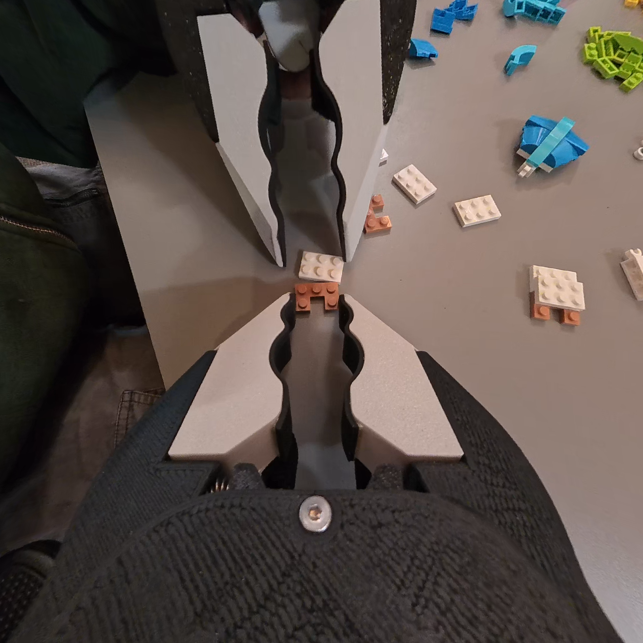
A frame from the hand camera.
Distance between the spot at pixel (487, 51) and the spot at pixel (240, 115) please
[A] 46cm
[B] 22cm
Answer:
B
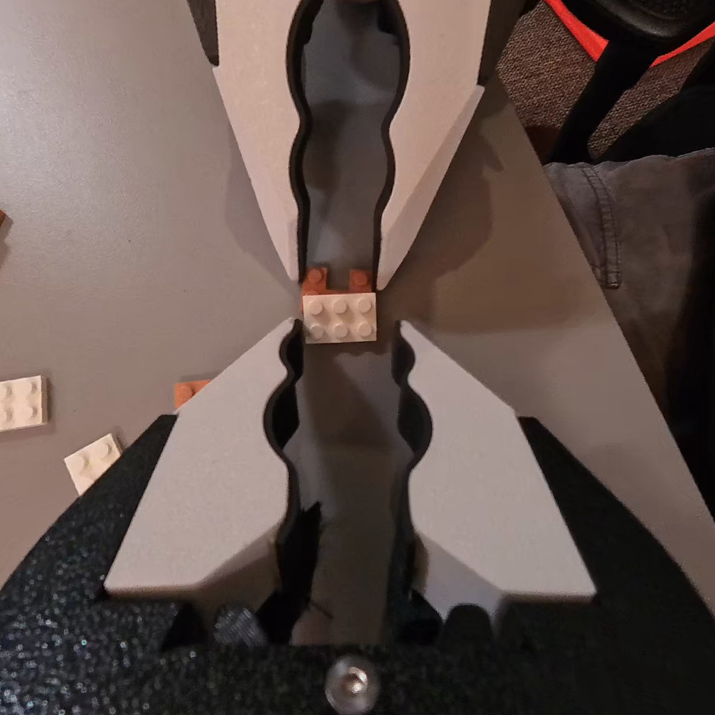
Distance between the spot at pixel (666, 250) and the spot at pixel (415, 145) please
[A] 14cm
[B] 20cm
[C] 31cm
Answer:
B
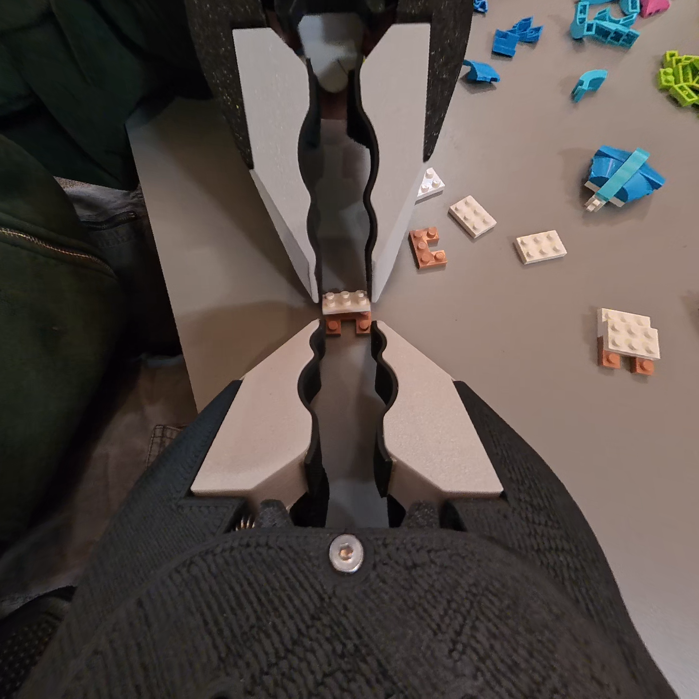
Distance between the spot at pixel (603, 204) and the spot at pixel (514, 633) please
[A] 3cm
[B] 11cm
[C] 5cm
[D] 23cm
Answer:
D
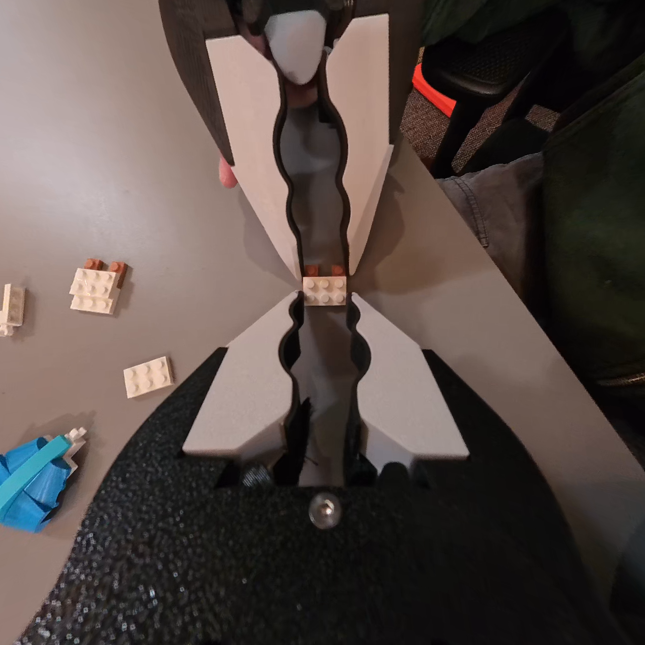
Distance between the spot at pixel (583, 177) and the spot at pixel (589, 100) please
[A] 9cm
[B] 5cm
[C] 30cm
[D] 17cm
Answer:
B
